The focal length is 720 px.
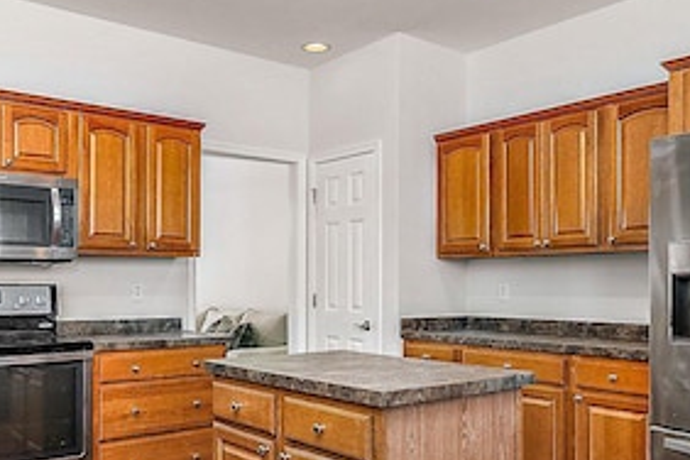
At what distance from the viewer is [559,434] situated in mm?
3665

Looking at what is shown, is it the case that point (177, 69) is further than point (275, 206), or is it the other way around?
point (275, 206)

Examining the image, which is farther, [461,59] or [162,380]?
[461,59]

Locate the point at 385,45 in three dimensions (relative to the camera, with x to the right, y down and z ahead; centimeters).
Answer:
(25, -120, 475)

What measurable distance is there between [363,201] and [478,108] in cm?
106

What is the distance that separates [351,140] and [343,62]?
58cm

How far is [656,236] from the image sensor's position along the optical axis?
3.05 metres

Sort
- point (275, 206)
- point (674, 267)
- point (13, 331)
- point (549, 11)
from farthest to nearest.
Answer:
point (275, 206)
point (549, 11)
point (13, 331)
point (674, 267)

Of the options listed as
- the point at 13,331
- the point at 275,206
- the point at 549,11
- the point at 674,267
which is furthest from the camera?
the point at 275,206

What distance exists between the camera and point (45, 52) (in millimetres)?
4089

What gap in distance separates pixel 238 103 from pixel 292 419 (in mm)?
3099

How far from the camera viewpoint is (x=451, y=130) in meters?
4.87

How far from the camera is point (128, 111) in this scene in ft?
13.4

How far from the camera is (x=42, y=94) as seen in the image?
13.3ft

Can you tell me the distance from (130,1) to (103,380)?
6.89 ft

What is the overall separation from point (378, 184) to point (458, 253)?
0.68 metres

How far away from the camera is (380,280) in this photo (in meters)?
4.62

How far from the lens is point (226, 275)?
24.6ft

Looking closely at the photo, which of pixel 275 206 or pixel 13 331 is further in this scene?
pixel 275 206

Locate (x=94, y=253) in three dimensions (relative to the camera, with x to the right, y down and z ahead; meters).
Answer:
(-1.40, 0.13, 3.92)

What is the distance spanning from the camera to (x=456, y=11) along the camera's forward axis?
14.1 feet

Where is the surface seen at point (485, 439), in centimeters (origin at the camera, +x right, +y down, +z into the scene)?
(44, 66, 227)

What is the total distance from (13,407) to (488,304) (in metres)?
2.98
